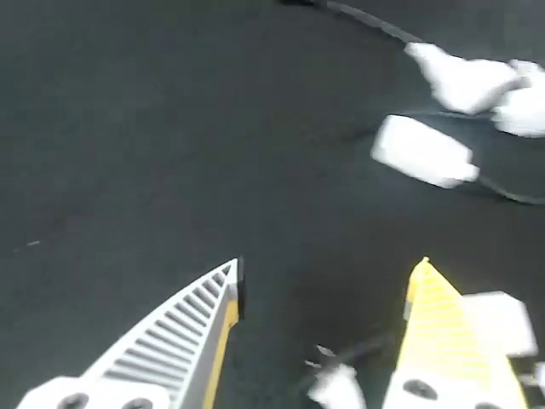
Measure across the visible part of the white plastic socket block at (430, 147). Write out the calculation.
True span ≈ 3.3 cm
Edge pixels: (416, 177), (438, 131)
Span in the image = √((438 − 416)² + (177 − 131)²) = 51 px
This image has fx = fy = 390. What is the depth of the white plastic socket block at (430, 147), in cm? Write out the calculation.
Depth = focal length × true span ÷ span in the image = 390 × 3.3 ÷ 51 = 25.2 cm
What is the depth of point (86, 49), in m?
0.257
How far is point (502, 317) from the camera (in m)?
0.229
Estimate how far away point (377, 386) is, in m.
0.215
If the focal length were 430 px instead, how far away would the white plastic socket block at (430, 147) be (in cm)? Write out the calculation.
Depth = focal length × true span ÷ span in the image = 430 × 3.3 ÷ 51 = 27.8 cm
